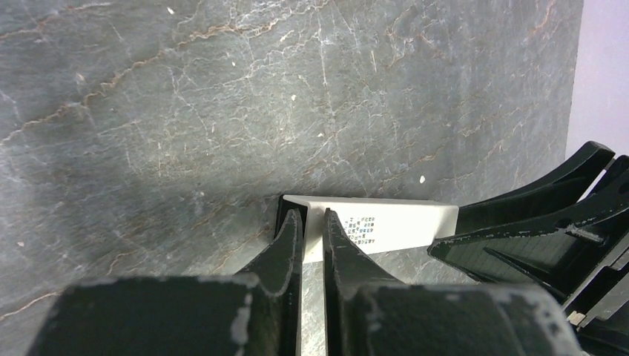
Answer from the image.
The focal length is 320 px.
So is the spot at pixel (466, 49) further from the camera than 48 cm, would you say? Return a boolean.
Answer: False
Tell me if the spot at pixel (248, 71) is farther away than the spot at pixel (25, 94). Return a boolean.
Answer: True
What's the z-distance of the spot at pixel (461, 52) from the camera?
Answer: 26.4 cm.
